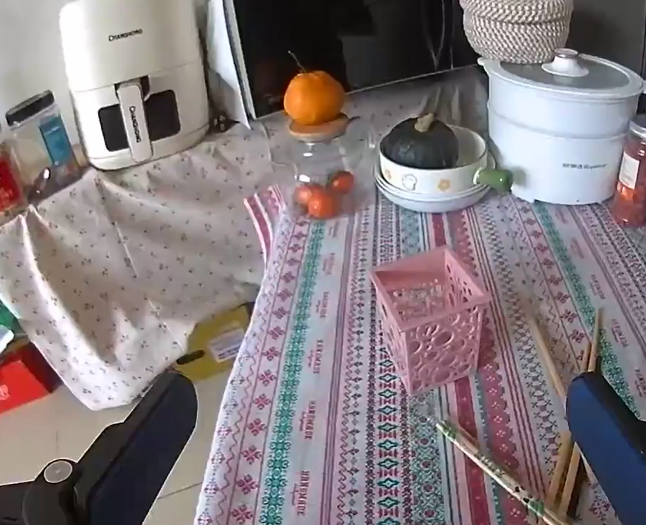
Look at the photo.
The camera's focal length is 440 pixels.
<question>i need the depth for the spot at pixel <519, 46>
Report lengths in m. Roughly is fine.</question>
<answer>Looking through the camera, the spot at pixel <519, 46> is about 0.52 metres away.</answer>
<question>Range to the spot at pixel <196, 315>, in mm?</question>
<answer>The distance from the camera to the spot at pixel <196, 315> is 746 millimetres.</answer>
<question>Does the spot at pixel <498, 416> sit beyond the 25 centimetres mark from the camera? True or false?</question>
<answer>True.</answer>
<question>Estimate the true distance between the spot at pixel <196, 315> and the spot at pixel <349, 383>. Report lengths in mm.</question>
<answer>Measured in 3D, the distance from the spot at pixel <196, 315> to the spot at pixel <349, 383> is 420 millimetres.</answer>
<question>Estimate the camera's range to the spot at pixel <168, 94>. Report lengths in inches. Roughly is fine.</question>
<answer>The z-distance from the camera to the spot at pixel <168, 94> is 25 inches.</answer>
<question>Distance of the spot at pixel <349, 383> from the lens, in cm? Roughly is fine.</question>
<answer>From the viewpoint of this photo, the spot at pixel <349, 383> is 41 centimetres away.</answer>
